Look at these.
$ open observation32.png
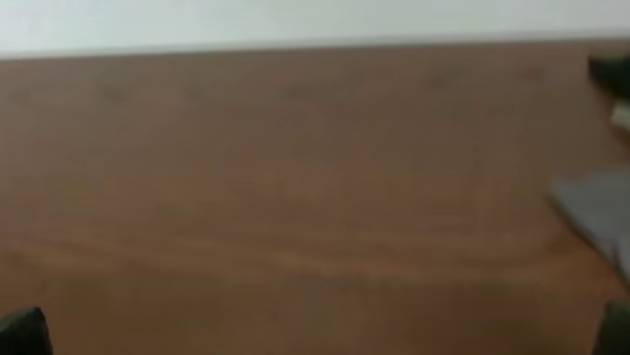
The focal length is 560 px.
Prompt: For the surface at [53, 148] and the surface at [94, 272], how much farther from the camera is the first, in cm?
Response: 13.2

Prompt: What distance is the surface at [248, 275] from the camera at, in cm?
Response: 34.0

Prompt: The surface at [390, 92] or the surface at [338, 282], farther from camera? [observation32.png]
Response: surface at [390, 92]

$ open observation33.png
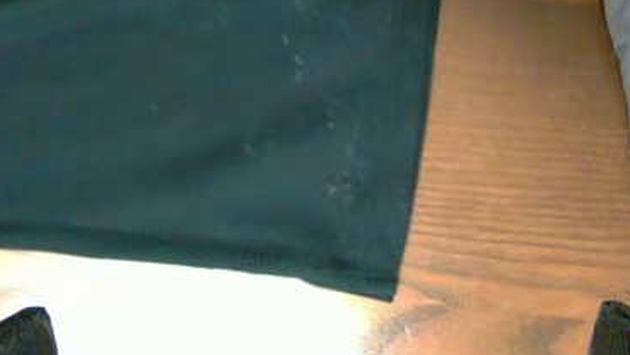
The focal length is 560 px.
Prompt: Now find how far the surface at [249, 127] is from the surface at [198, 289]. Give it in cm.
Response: 9.7

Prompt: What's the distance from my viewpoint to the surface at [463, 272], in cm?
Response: 31.9

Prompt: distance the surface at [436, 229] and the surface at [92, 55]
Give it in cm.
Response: 21.7

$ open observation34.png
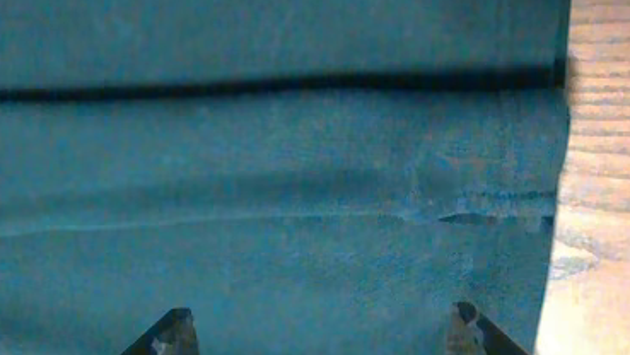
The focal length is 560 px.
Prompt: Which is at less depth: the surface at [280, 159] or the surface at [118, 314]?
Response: surface at [280, 159]

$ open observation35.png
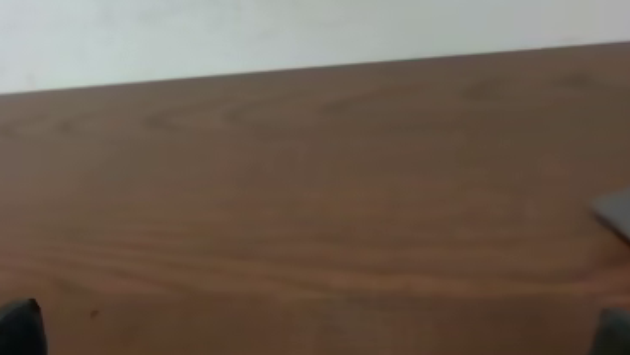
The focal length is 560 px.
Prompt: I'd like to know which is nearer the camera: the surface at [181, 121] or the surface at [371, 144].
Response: surface at [371, 144]

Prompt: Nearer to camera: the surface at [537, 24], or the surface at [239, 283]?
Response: surface at [239, 283]

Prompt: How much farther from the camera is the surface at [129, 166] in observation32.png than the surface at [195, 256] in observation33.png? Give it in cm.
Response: 13.6

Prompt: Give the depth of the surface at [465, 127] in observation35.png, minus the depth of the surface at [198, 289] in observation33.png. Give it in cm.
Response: 14.2

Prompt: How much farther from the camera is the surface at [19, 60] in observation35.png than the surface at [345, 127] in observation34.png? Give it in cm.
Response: 49.5

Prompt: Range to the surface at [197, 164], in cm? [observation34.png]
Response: 21.9

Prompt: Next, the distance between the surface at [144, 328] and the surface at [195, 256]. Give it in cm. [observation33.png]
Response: 5.1

